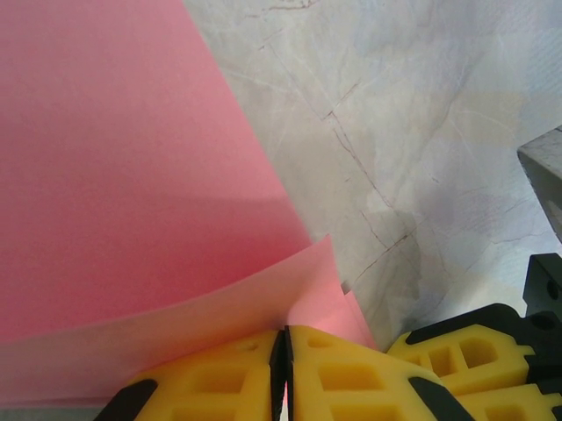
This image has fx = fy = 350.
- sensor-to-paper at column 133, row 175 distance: 6 cm
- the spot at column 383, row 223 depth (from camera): 11 cm
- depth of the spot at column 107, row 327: 6 cm
